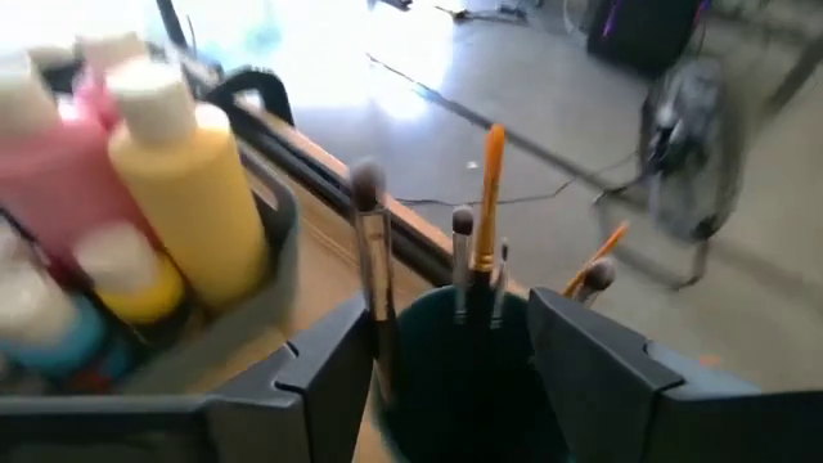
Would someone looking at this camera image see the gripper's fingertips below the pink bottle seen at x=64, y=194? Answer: Yes.
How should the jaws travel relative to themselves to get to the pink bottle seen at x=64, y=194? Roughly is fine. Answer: 16 cm to the left, 1 cm up and 8 cm forward.
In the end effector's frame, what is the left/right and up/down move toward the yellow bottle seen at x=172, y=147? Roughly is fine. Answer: It's 11 cm to the left and 3 cm up in the gripper's frame.
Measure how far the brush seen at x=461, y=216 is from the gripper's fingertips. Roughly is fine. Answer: About 6 cm from the brush seen at x=461, y=216.
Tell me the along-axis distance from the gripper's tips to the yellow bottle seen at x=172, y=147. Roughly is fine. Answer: Estimated 8 cm.
